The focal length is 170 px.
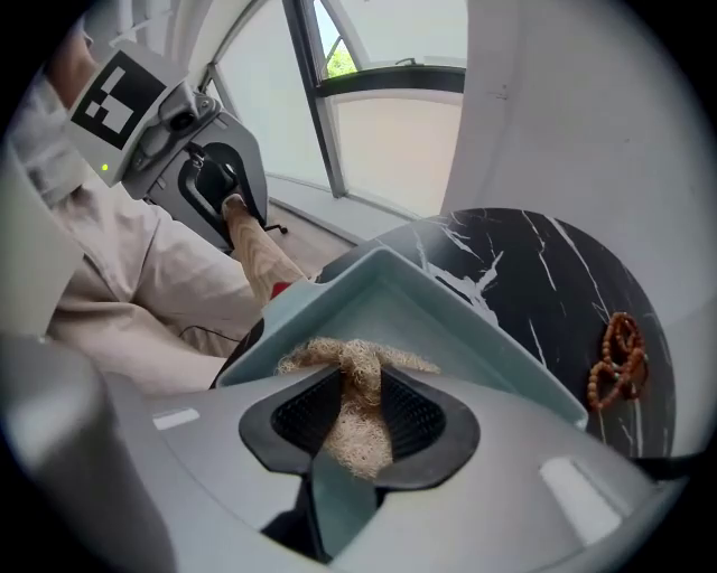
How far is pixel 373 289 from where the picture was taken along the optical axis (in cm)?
14.5

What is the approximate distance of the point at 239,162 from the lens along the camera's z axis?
0.111 meters

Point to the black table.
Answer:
[560,269]

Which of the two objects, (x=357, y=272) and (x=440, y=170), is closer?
(x=357, y=272)

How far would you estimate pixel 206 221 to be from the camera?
0.385ft

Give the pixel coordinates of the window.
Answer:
[381, 122]

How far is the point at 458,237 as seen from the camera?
0.551 feet

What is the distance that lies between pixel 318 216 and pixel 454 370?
49.77 inches

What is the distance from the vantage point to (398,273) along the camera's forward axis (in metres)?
0.131

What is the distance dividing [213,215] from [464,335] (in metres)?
0.233

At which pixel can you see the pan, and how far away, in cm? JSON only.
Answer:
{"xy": [472, 318], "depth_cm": 10.2}

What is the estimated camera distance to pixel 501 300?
0.412 ft

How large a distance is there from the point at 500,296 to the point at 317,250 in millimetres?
1108

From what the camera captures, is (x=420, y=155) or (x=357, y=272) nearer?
(x=357, y=272)

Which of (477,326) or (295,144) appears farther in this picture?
(295,144)

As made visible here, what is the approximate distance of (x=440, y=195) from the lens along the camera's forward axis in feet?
2.630

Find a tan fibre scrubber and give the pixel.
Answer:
(352, 414)

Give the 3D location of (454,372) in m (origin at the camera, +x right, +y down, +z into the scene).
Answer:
(0.068, 0.065, 0.105)

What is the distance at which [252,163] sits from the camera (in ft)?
0.390

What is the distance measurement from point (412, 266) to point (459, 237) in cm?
9.5

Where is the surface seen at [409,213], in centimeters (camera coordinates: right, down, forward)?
(31.9, -43.9, 101.7)
